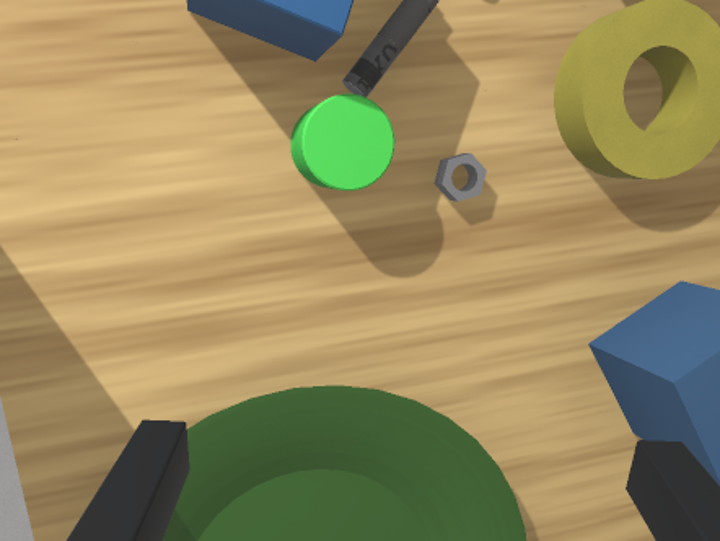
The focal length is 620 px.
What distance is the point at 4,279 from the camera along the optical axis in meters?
0.209

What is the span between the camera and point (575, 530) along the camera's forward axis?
0.283m

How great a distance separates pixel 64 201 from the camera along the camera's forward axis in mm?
209

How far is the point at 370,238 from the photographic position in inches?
9.37

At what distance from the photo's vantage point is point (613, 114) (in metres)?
0.233

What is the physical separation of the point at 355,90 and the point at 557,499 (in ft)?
0.644

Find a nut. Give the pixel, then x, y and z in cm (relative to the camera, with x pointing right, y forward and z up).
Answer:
(473,176), at (4.3, 23.9, 3.6)

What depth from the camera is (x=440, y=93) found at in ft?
0.773

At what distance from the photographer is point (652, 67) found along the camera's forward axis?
255 mm

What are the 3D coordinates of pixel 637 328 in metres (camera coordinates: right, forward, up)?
(0.114, 0.260, -0.024)

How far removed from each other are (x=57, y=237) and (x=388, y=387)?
0.135 m

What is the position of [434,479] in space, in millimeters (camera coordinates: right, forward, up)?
(29, 249, -84)

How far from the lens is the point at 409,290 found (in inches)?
9.66

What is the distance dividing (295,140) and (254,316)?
6.7 centimetres

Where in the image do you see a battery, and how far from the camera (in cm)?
(391, 39), 21.7 cm

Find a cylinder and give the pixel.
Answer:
[342, 142]

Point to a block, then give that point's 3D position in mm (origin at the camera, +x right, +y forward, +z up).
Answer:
[688, 375], at (115, 222, -37)

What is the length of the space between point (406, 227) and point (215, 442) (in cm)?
10.7
